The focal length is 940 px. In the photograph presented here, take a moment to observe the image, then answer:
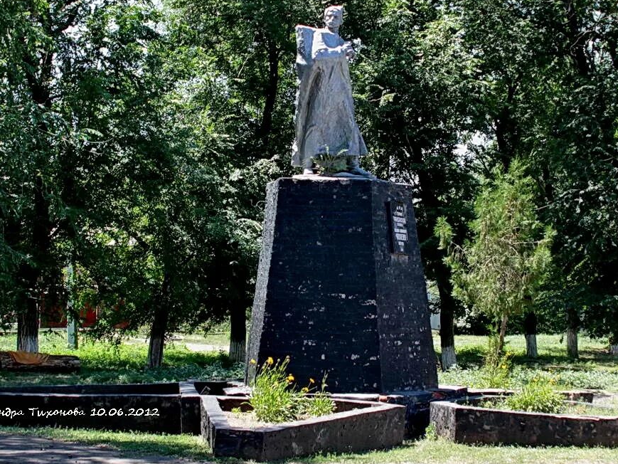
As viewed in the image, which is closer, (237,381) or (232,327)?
(237,381)

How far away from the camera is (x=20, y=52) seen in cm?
1393

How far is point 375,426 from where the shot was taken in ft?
29.4

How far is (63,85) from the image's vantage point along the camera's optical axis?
62.7ft

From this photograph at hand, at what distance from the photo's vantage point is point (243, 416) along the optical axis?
9.04 m

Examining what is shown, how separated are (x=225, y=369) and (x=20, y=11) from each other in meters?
8.18

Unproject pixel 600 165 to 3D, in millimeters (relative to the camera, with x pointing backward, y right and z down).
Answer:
(-22088, 6965, -1587)

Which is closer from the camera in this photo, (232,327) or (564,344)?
(232,327)

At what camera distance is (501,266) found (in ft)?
64.1

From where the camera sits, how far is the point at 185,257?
21.3 metres

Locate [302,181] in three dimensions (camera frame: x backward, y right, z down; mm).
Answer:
(-11166, -75, -600)

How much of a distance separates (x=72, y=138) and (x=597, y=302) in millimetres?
12466

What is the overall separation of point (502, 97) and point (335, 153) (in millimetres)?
16051

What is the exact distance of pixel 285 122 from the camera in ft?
81.5

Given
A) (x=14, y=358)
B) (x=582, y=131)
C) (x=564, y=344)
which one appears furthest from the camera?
(x=564, y=344)

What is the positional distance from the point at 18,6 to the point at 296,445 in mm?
9229

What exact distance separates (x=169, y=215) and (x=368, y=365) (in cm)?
1116

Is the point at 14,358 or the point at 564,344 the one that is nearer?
the point at 14,358

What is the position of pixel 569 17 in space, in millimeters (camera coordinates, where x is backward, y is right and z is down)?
(-22621, 6411, -5266)

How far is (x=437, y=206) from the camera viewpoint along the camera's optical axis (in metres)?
23.8

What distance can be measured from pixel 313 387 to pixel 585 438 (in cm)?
304

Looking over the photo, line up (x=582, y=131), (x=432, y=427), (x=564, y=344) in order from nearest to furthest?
(x=432, y=427) < (x=582, y=131) < (x=564, y=344)

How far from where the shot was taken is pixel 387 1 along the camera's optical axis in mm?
23789
